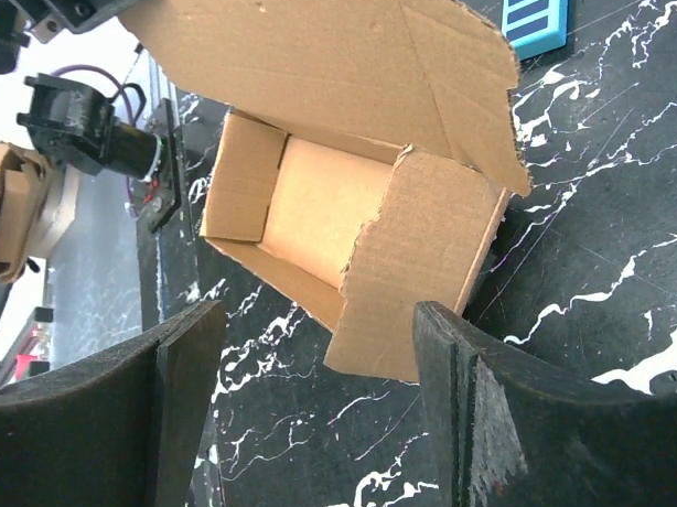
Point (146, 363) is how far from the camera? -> 9.3 cm
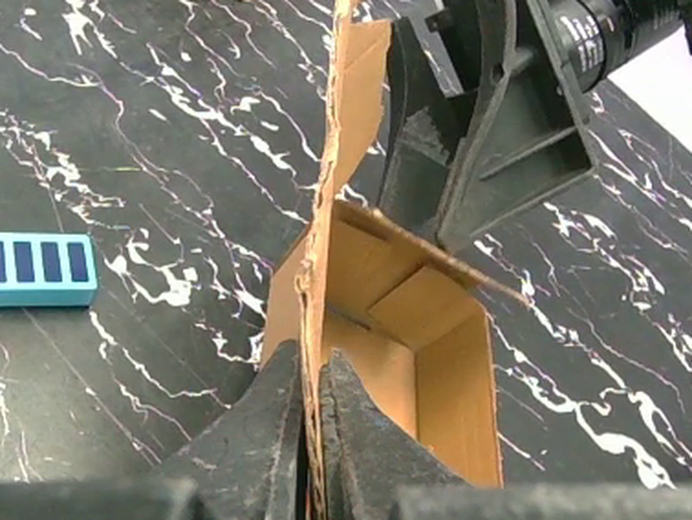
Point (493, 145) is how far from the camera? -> 32.6 cm
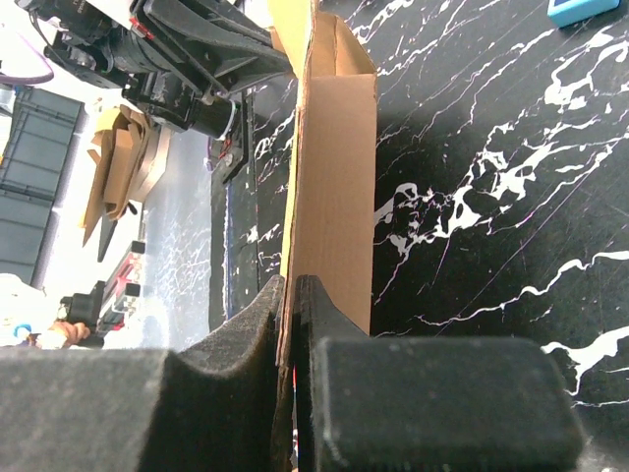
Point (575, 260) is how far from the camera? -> 18.4 cm
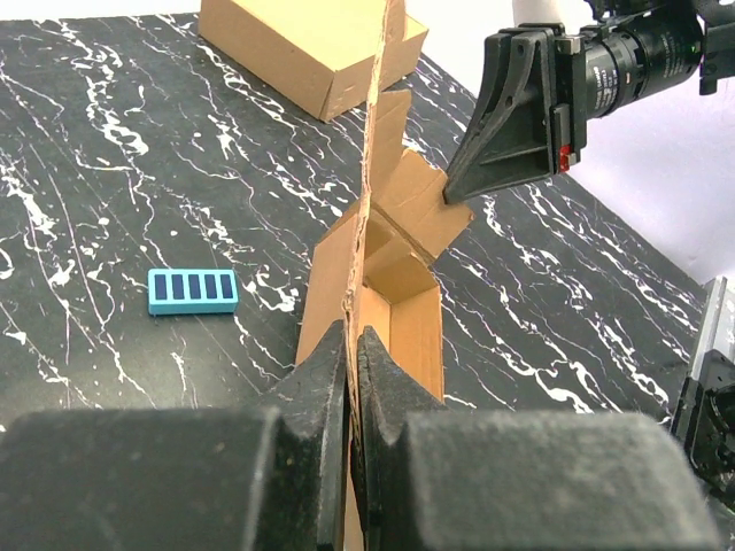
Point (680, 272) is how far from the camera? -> 63.4 cm
